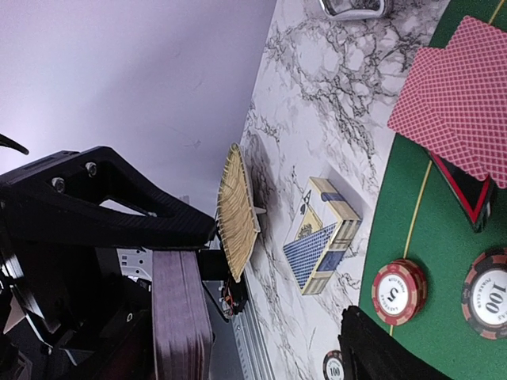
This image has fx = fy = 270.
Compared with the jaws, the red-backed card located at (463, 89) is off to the right.
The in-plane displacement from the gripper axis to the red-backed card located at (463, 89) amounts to 11cm right and 9cm up.
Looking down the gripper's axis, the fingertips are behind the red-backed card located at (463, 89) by 6cm.
